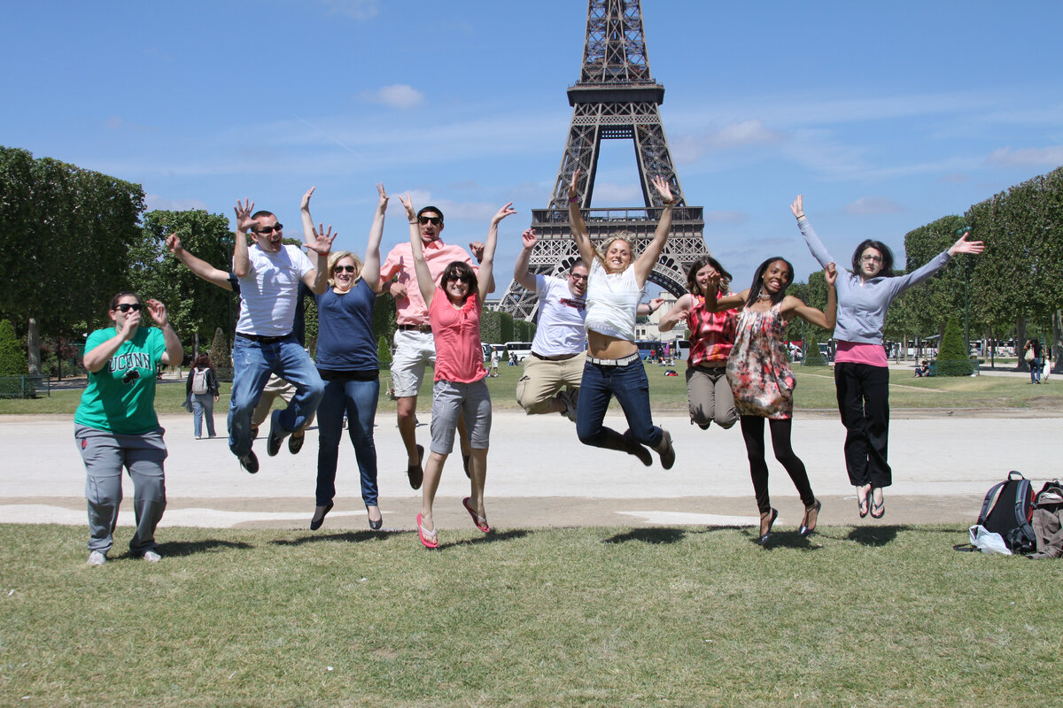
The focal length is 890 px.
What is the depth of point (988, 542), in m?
5.992
